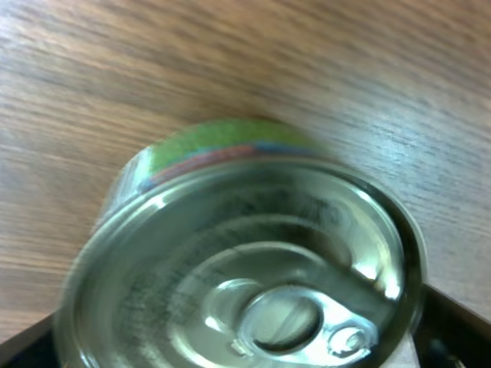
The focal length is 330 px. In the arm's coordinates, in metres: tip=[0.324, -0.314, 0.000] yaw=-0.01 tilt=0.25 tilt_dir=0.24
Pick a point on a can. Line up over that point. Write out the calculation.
Can: at (249, 266)
Where the gripper would land: (261, 301)
Gap right in the picture ≈ -0.006 m
Gap up in the picture ≈ 0.026 m
Picture right, in the arm's axes = (cos(yaw), sin(yaw)) = (cos(-0.01), sin(-0.01)) = (1.000, -0.010)
Picture up, in the arm's axes = (-sin(yaw), cos(yaw)) = (0.010, 1.000)
Move = gap right · picture right + gap up · picture up = -0.006 · (1.000, -0.010) + 0.026 · (0.010, 1.000) = (-0.006, 0.026) m
Goal = tip + move = (0.324, -0.314) + (-0.006, 0.026) = (0.318, -0.288) m
Length of the move = √((-0.006)² + 0.026²) = 0.027 m
Lined up to begin with (within 0.02 m)? 0.027 ≥ 0.02, so no
